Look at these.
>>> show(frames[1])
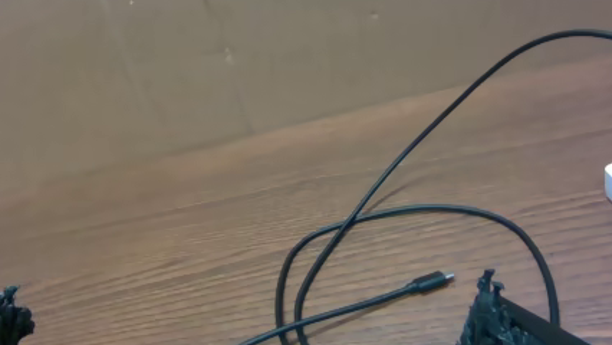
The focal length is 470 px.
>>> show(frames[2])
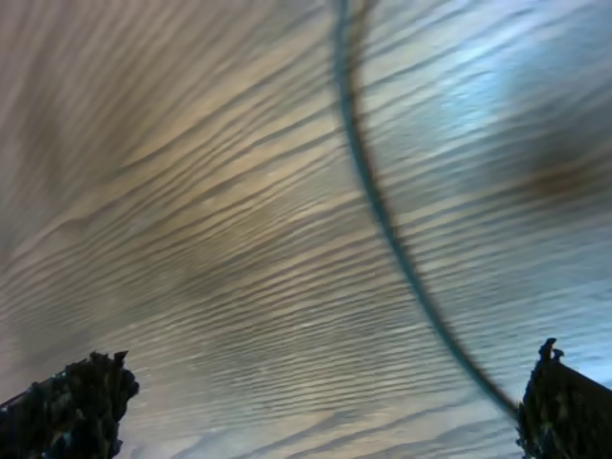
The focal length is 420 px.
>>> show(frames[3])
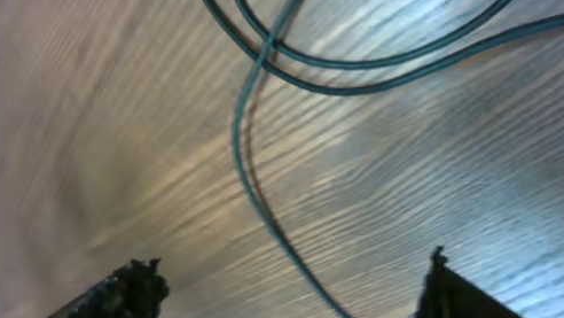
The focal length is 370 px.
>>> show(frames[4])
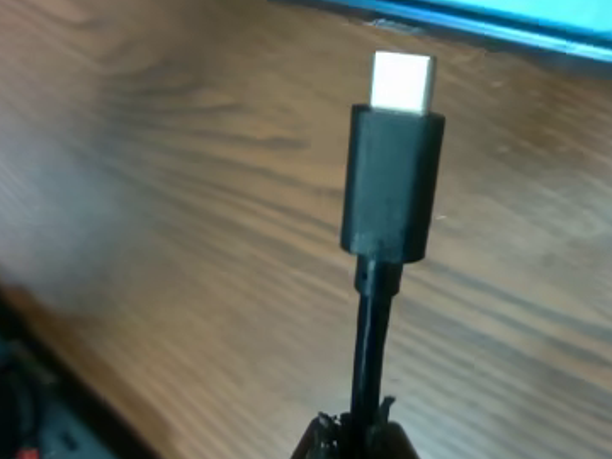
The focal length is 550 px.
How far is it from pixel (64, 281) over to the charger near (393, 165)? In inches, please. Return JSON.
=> {"value_in": 13.9}
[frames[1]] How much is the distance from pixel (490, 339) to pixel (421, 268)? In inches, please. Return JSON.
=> {"value_in": 10.8}
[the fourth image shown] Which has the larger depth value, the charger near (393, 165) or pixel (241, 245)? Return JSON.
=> {"value": "pixel (241, 245)"}
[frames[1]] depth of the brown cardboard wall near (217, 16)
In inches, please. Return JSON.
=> {"value_in": 22.9}
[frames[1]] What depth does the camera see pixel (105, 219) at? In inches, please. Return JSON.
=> {"value_in": 22.1}
